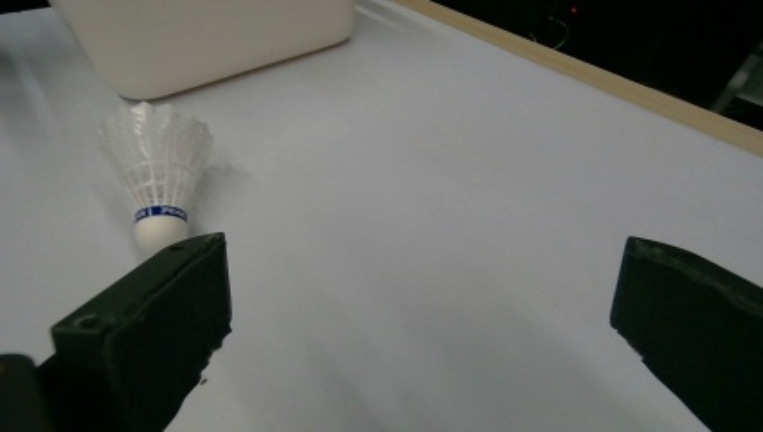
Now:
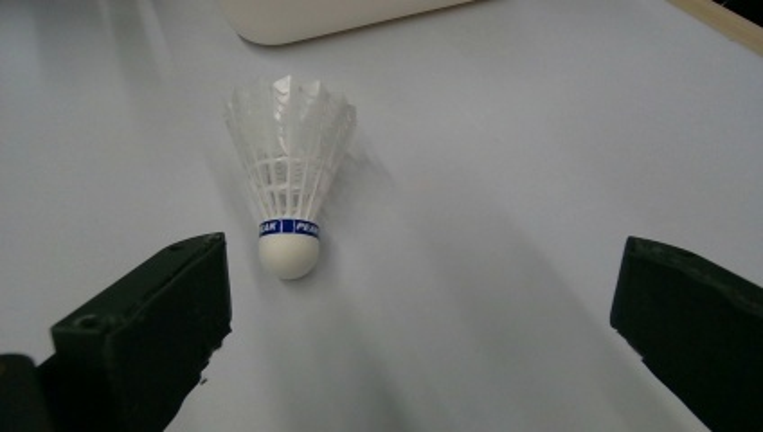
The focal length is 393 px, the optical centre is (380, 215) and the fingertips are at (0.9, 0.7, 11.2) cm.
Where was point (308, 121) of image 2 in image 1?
[164, 134]
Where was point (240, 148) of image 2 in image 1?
[111, 162]
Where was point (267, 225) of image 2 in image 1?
[139, 214]
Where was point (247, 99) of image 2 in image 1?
[112, 123]
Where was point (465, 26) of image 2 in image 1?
[314, 68]
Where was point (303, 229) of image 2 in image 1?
[169, 212]
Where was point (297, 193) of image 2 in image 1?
[162, 187]
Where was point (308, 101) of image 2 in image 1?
[162, 119]
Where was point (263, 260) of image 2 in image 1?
[138, 240]
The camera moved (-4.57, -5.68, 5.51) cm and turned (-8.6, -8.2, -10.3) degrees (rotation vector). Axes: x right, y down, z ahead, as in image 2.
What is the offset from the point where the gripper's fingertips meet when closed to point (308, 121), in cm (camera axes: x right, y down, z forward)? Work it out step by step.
In image 1: (164, 134)
Lens distortion: small
Without the rotation = (164, 134) rotated by (8.6, 8.2, 10.3) degrees = (246, 45)
Shift in y = 45 − 121 = -76 px
Pixels from centre = 45 − 215 = -170 px
Depth = (focal length × move down − pixels from centre × move ahead) / shift = (393 × (-5.68) − (-170) × 5.51) / (-76) = (-2232.24 − (-936.7)) / (-76) = -1295.54 / (-76) = 17.0 cm
Right of the camera = (x − centre x) × depth / focal length = (308 − 380) × 17.0 / 393 = -3.1 cm
Down from the camera = (y − centre y) × depth / focal length = (121 − 215) × 17.0 / 393 = -4.1 cm
From the fingertips = (right, down, depth) − fingertips = (-3.1, -4.1, 17.0) − (0.9, 0.7, 11.2) = (-4.0, -4.8, 5.8) cm
Between the fingers? no
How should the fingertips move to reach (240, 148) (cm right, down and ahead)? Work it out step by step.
In image 1: (111, 162)
Lens distortion: small
Without the rotation = (111, 162) rotated by (8.6, 8.2, 10.3) degrees = (196, 66)
Shift in y = 66 − 148 = -82 px
Pixels from centre = 66 − 215 = -149 px
Depth = (focal length × move down − pixels from centre × move ahead) / shift = (393 × (-5.68) − (-149) × 5.51) / (-82) = (-2232.24 − (-820.99)) / (-82) = -1411.25 / (-82) = 17.2 cm
Right of the camera = (x − centre x) × depth / focal length = (240 − 380) × 17.2 / 393 = -6.1 cm
Down from the camera = (y − centre y) × depth / focal length = (148 − 215) × 17.2 / 393 = -2.9 cm
From the fingertips = (right, down, depth) − fingertips = (-6.1, -2.9, 17.2) − (0.9, 0.7, 11.2) = (-7.0, -3.6, 6.0) cm
Between the fingers? no
